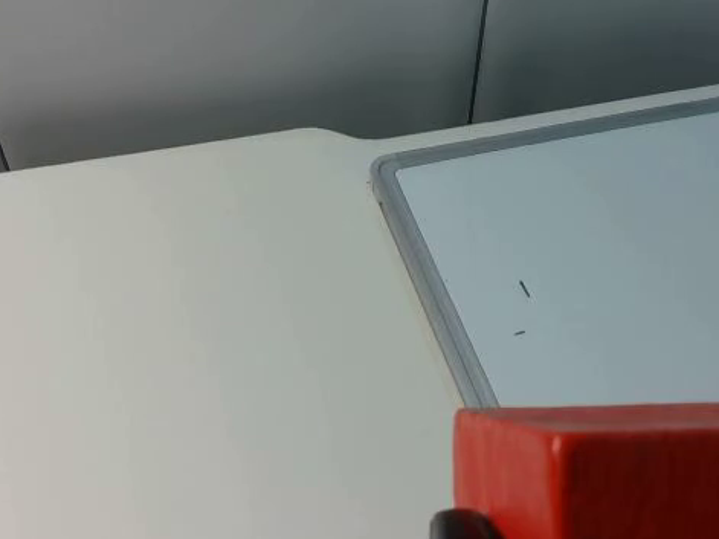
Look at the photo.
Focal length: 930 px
The z-distance from the camera to pixel x=43, y=222 is 68.3 cm.
The straight-line distance between pixel x=43, y=222 and pixel x=422, y=125 is 34.0 cm.
Measured from the camera, pixel x=422, y=125 is 84.3 cm away.
The nearer to the camera, of pixel x=333, y=162 and pixel x=200, y=457, is pixel x=200, y=457.
